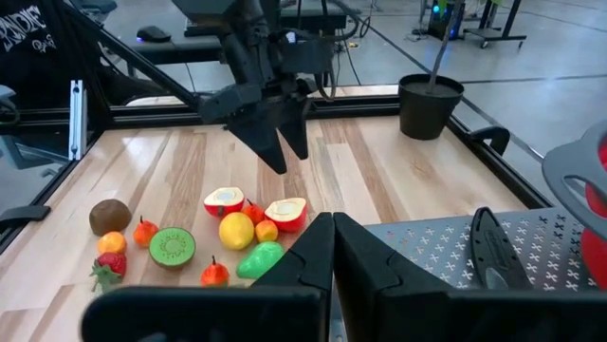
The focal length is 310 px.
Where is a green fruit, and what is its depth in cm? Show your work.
Position in the image: (172, 242)
Edge pixels: (149, 248), (194, 248)
Span in the image = 194 - 149 = 45 px
Actual span ≈ 5.0 cm
Depth = focal length * actual span / span in the image = 310 * 5.0 / 45 = 34.4 cm
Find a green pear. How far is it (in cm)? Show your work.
Position in the image: (266, 253)
Edge pixels: (241, 278), (278, 243)
Span in the image = sqrt((278 - 241)^2 + (278 - 243)^2) = 51 px
Actual span ≈ 5.8 cm
Depth = focal length * actual span / span in the image = 310 * 5.8 / 51 = 35.3 cm
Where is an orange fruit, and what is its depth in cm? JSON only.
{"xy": [112, 241], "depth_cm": 37.0}
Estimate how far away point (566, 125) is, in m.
2.527
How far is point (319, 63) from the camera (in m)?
0.312
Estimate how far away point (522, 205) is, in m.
0.465
